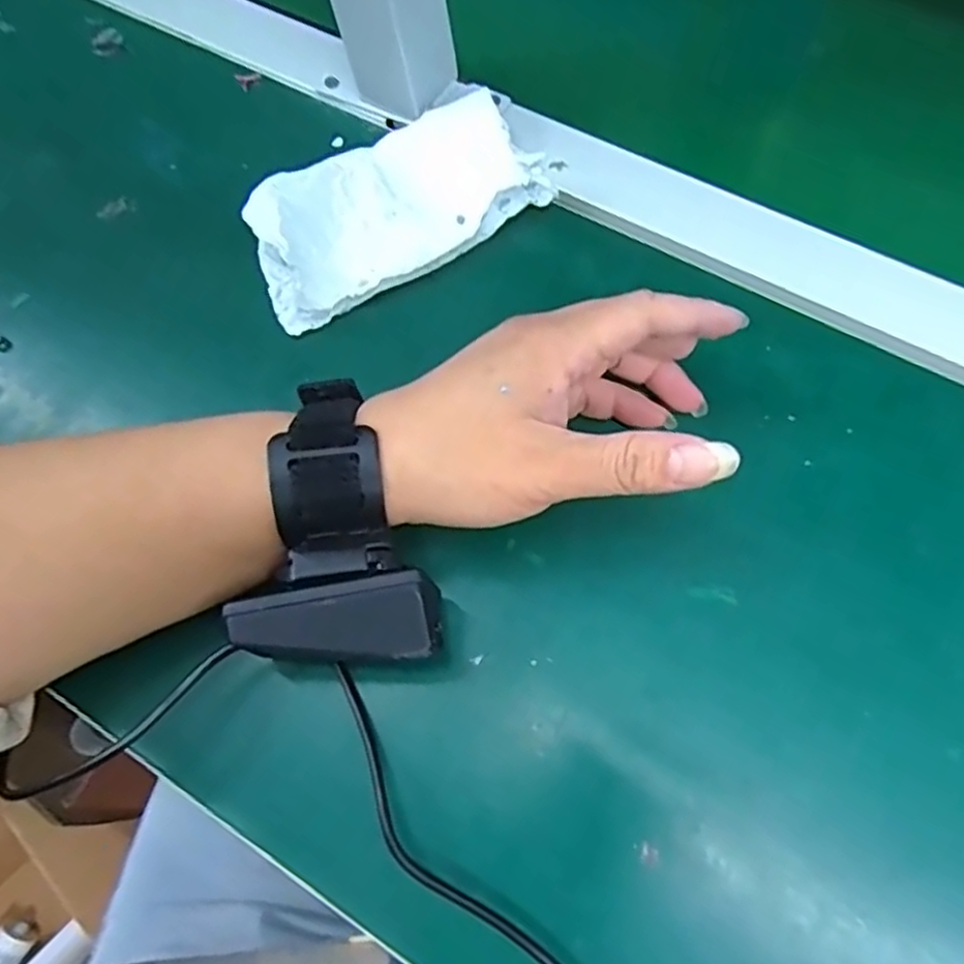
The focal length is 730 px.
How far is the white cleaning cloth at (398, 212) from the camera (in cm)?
34.4
